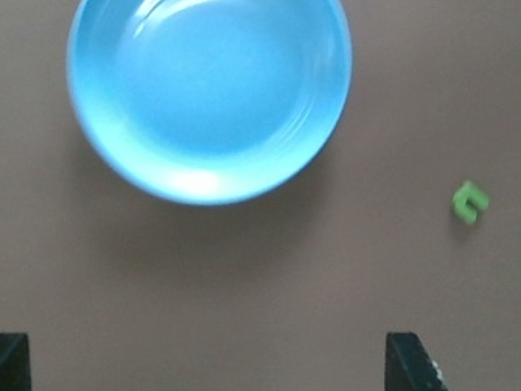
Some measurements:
Q: What's the planar correction from the current tool axis to the blue plate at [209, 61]? Use a full sentence.
A: You point straight at the blue plate after moving 1.8 centimetres left and 7.8 centimetres up.
Q: How far does the hand need to go straight ahead to be even with the blue plate? Use a full sentence.
A: Along the gripper's pointing direction, the blue plate lies ahead of the fingertips by 28.4 centimetres.
